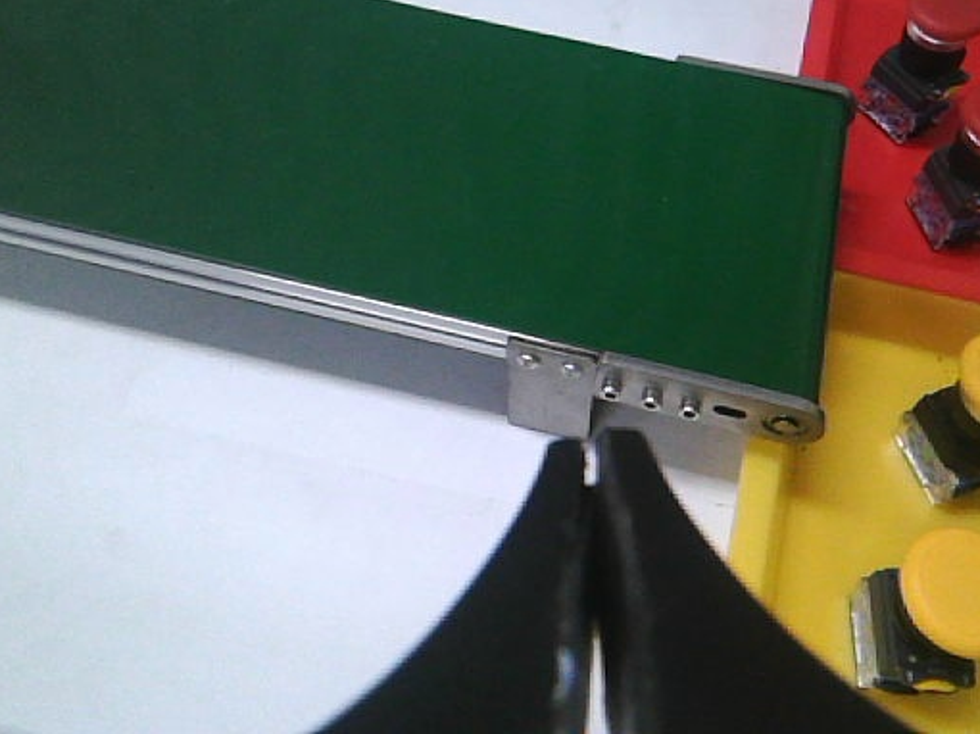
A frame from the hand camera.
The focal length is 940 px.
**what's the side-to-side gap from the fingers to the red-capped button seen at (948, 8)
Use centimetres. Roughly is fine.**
right 16 centimetres

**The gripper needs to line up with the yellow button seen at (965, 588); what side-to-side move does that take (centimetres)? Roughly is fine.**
right 11 centimetres

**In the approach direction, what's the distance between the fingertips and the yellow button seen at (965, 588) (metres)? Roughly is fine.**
0.13 metres

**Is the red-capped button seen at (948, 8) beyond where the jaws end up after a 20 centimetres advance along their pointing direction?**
yes

